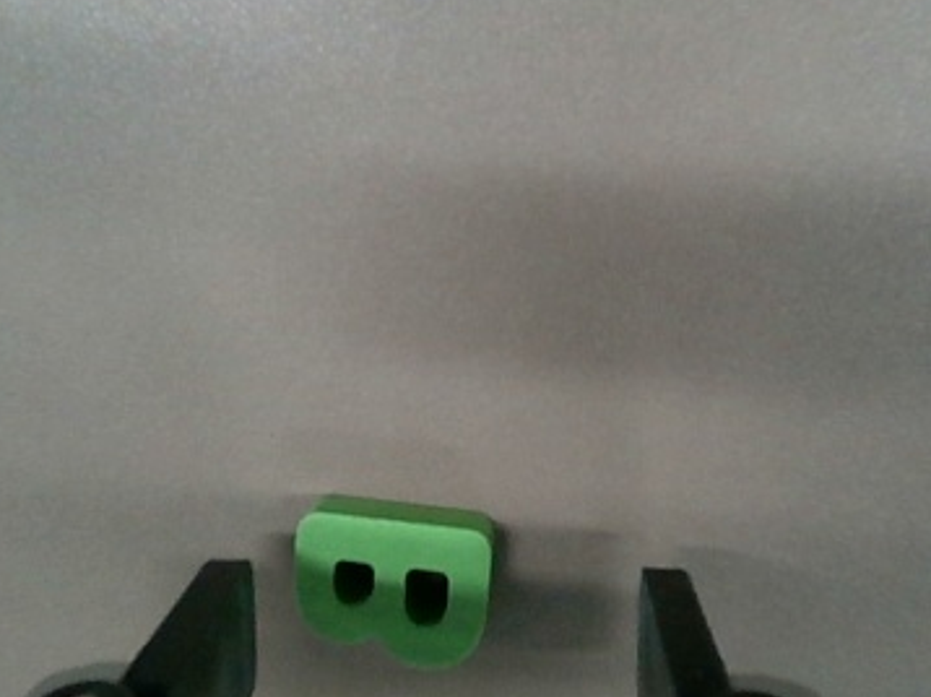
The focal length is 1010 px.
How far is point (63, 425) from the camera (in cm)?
16.5
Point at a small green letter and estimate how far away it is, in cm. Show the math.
Location: (391, 573)
Edges: (297, 570), (488, 594)
Size in pixels = √((488 - 297)² + (594 - 570)²) = 193 px
Physical size ≈ 3.1 cm
Depth = focal length · physical size / size in pixels = 1010 · 3.1 / 193 = 16.2 cm
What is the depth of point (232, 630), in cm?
14.6
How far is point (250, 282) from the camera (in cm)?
16.0
